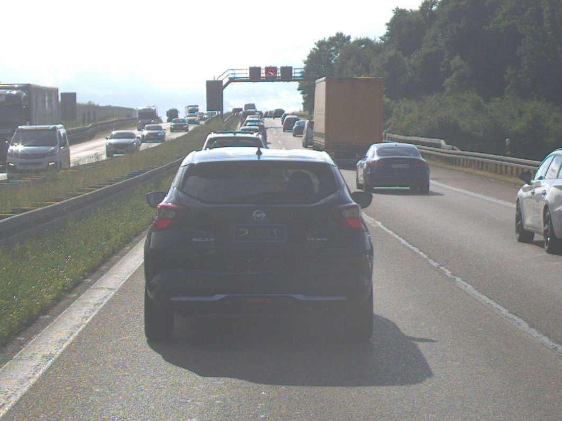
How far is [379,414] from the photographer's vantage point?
10.2 metres

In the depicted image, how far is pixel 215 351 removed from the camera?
13.4 meters

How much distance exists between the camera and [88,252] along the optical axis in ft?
64.7

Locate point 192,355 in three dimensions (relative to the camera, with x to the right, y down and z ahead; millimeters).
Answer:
(-633, 1033, 13039)

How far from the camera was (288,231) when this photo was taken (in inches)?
524

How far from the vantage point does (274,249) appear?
13.1 m

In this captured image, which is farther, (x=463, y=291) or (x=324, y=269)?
(x=463, y=291)

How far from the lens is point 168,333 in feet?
44.2

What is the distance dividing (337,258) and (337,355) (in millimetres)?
704

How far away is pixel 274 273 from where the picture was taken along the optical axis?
1318 cm

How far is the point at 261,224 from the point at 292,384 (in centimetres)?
184

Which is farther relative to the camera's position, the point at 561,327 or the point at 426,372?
the point at 561,327

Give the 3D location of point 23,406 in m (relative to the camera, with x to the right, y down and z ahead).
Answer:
(-1.48, 1.12, 10.49)

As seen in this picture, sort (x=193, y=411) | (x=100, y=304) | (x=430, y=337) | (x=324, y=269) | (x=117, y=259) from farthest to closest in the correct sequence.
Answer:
(x=117, y=259) > (x=100, y=304) > (x=430, y=337) > (x=324, y=269) > (x=193, y=411)

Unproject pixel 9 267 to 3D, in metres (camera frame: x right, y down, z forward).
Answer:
(-2.26, 0.47, 15.16)

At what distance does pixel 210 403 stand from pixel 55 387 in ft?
4.30

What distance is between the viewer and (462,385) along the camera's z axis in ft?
37.5

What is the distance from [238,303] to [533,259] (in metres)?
11.1

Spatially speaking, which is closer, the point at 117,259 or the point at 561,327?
the point at 561,327

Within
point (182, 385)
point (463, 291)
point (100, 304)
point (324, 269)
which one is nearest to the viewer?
point (182, 385)

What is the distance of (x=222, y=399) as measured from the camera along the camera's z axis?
10913 millimetres

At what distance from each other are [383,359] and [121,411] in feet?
9.64

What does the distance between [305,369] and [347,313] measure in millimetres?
1511
